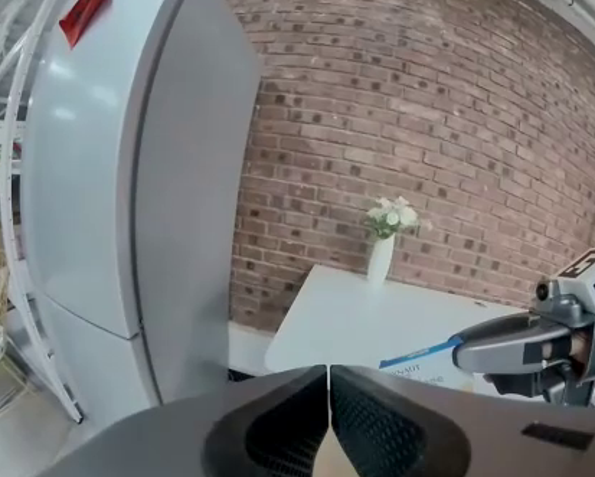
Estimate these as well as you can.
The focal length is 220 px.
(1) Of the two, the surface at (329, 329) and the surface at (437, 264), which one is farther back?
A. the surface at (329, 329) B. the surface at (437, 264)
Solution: B. the surface at (437, 264)
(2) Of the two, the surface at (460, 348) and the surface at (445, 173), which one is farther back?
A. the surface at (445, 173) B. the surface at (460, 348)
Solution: A. the surface at (445, 173)
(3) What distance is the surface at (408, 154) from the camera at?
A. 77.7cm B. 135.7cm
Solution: A. 77.7cm
